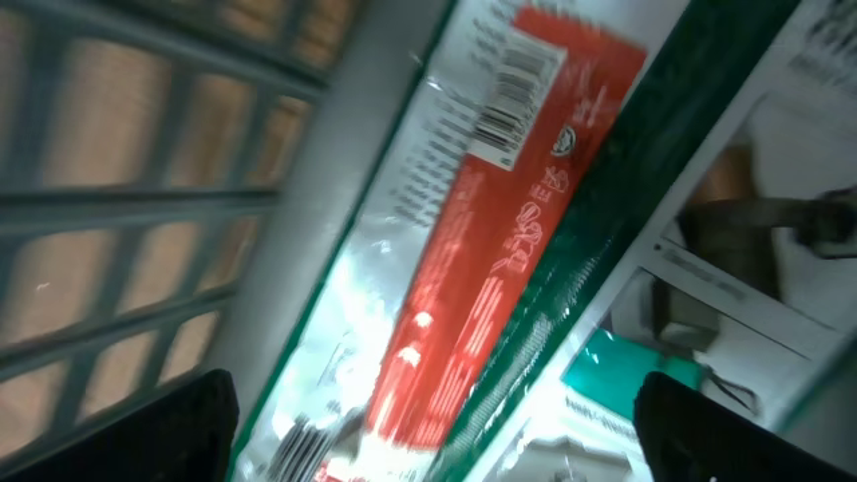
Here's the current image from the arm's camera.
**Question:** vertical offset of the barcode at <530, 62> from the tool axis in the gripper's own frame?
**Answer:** 64mm up

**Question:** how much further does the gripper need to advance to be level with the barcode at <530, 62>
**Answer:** 56mm

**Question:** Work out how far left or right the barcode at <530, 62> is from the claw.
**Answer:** 28mm right

